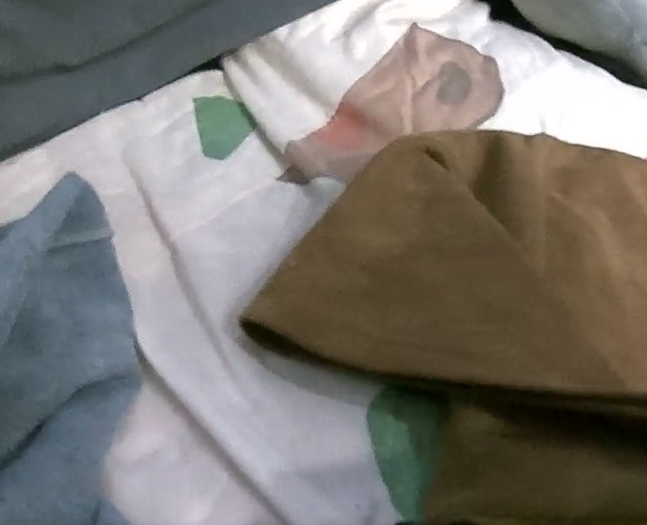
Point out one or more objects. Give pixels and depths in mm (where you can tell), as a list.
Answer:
- white patterned bedsheet (241,409): 168 mm
- brown T-shirt (593,313)

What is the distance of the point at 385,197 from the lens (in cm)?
21.0

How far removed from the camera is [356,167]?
0.283m

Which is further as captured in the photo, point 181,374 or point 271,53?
point 271,53

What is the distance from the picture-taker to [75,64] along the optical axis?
0.852 ft

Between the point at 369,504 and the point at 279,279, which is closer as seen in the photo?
the point at 369,504

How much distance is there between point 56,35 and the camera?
0.241m

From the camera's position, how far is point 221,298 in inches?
7.94

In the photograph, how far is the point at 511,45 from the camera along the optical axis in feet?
1.128

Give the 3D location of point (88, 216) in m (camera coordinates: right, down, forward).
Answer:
(-0.070, -0.016, 0.168)

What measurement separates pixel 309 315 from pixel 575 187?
164 millimetres

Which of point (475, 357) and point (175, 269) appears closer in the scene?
point (475, 357)

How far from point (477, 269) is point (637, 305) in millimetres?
100

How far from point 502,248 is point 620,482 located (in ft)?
0.282

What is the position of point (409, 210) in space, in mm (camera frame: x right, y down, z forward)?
(29, -18, 206)

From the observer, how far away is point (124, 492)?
144 mm

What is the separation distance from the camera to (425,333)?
0.177 metres

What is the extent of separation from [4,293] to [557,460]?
15.4 cm
